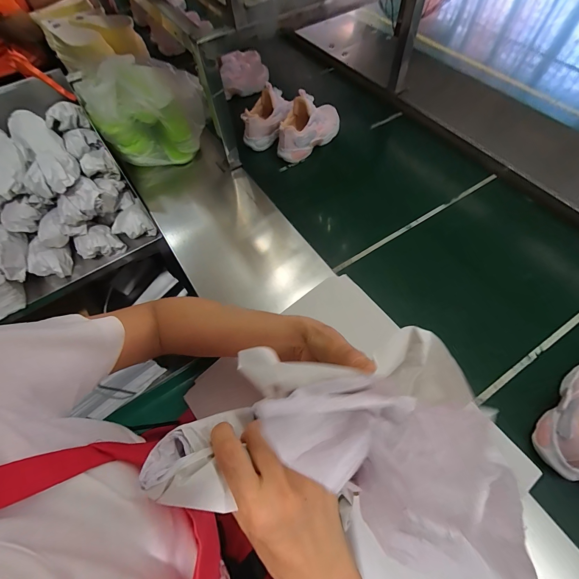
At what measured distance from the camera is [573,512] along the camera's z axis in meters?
0.401

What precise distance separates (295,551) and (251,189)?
2.491ft

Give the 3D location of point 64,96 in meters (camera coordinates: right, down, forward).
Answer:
(-0.540, -0.462, 0.728)

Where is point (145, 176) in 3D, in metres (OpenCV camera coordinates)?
(-0.361, -0.281, 0.757)

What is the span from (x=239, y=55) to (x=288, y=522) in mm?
1221

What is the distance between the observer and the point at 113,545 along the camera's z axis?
212mm

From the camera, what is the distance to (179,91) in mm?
726

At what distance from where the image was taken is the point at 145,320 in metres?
0.372

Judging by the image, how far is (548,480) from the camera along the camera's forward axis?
1.373 feet

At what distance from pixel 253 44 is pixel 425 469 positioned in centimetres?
122.8

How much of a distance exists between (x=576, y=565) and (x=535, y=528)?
0.048 m

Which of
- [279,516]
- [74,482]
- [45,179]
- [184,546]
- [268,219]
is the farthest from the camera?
[268,219]

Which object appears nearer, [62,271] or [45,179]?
[45,179]

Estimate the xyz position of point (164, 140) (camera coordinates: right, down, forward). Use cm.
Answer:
(-30.2, -35.9, 73.3)

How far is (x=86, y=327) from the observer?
0.884 ft

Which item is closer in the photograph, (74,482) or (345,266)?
(74,482)

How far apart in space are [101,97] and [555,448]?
1.000m

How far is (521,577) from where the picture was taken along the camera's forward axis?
20.9 centimetres

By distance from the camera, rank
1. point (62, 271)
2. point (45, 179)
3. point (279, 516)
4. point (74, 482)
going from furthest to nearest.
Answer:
point (62, 271), point (45, 179), point (74, 482), point (279, 516)

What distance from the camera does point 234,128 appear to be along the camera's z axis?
1034 millimetres

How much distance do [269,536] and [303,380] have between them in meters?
0.095

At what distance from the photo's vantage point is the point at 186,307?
0.378 metres
